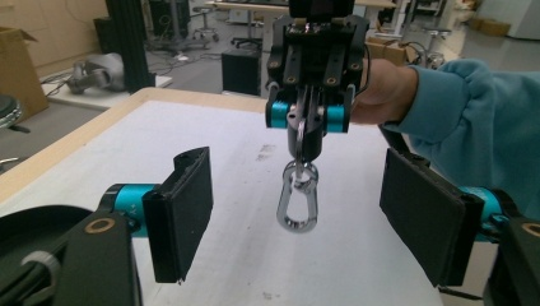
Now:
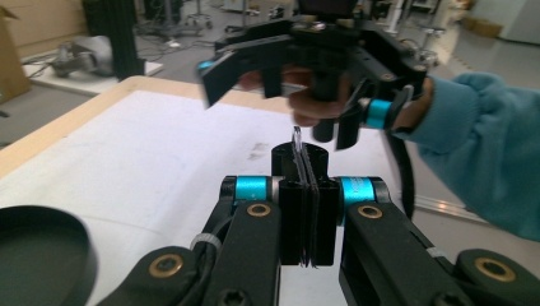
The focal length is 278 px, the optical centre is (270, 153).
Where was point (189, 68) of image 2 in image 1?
[197, 79]
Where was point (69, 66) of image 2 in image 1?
[83, 83]
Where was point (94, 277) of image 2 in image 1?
hidden
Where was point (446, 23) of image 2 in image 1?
[452, 25]
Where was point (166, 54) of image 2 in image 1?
[175, 67]
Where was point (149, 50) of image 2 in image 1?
[159, 64]
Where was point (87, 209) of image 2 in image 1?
hidden
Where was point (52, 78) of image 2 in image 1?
[68, 95]
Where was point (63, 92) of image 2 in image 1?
[78, 108]
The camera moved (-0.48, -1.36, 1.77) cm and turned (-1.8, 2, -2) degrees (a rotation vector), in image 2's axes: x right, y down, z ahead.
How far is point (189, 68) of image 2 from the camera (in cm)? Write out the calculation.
Same point in image 1: (197, 79)
Lens distortion: small
Corrected for the turn = (197, 79) rotated by (1.8, -2, 2) degrees = (189, 66)
Parallax in y = 66 − 68 = -2 px, too small to triangulate
Depth ≈ 247.0 cm
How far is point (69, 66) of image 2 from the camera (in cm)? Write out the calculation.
Same point in image 1: (83, 83)
Lens distortion: small
Corrected for the turn = (83, 83) rotated by (1.8, -2, 2) degrees = (70, 65)
Parallax in x = 70 − 69 = 1 px, too small to triangulate
Depth ≈ 194.7 cm
